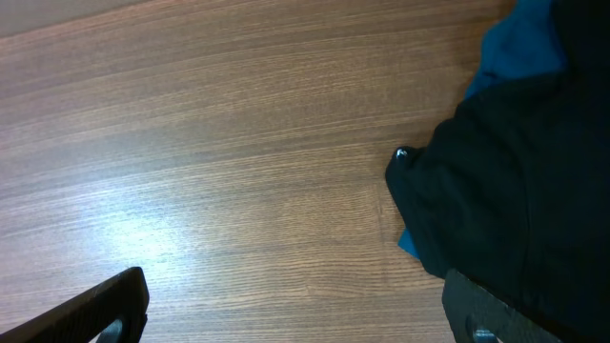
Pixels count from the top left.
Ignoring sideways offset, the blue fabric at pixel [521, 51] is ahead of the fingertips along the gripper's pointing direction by 23 cm.
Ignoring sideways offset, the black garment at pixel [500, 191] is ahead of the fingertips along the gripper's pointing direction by 16 cm.
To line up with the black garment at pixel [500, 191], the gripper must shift right.
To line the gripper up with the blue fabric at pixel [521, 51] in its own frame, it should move 20 cm to the right and 5 cm up.
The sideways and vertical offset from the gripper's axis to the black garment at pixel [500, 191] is 17 cm to the right and 5 cm down.
